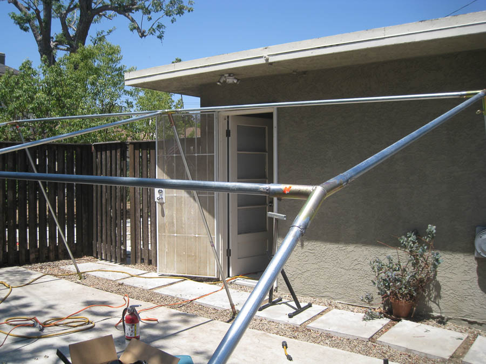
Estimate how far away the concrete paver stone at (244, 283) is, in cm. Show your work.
Edge pixels: (233, 281), (256, 284)
Actual span ≈ 32.9 cm
Apparent span = √((256 − 233)² + (284 − 281)²) = 23 px
Focal length ≈ 430 px
Depth = focal length × actual span ÷ apparent span = 430 × 32.9 ÷ 23 = 615.1 cm
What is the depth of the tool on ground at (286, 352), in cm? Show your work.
Edge pixels: (282, 340), (290, 361)
Actual span ≈ 19.3 cm
Apparent span = √((290 − 282)² + (361 − 340)²) = 22 px
Depth = focal length × actual span ÷ apparent span = 430 × 19.3 ÷ 22 = 377.2 cm
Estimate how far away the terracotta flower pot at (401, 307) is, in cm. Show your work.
Edge pixels: (391, 307), (414, 307)
Actual span ≈ 25.0 cm
Apparent span = 414 − 391 = 23 px
Depth = focal length × actual span ÷ apparent span = 430 × 25.0 ÷ 23 = 467.4 cm
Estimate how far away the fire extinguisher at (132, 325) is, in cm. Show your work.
Edge pixels: (129, 305), (132, 339)
Actual span ≈ 29.8 cm
Apparent span = √((132 − 129)² + (339 − 305)²) = 34 px
Depth = focal length × actual span ÷ apparent span = 430 × 29.8 ÷ 34 = 376.9 cm
